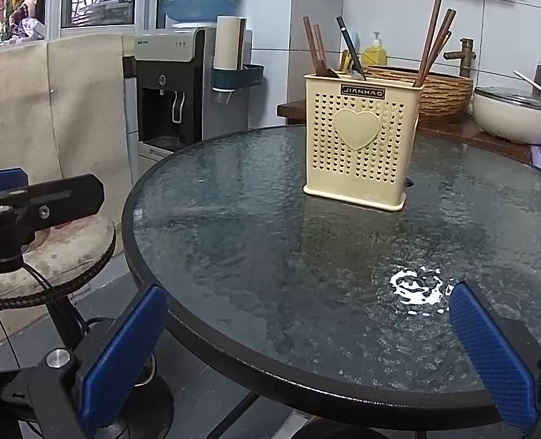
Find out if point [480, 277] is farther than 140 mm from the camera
yes
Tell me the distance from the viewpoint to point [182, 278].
about 305 mm
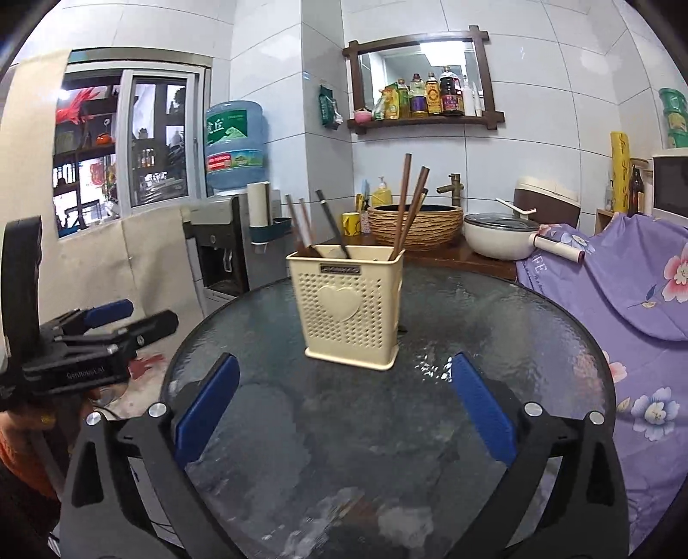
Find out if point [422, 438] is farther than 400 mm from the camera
no
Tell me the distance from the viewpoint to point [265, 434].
about 249 mm
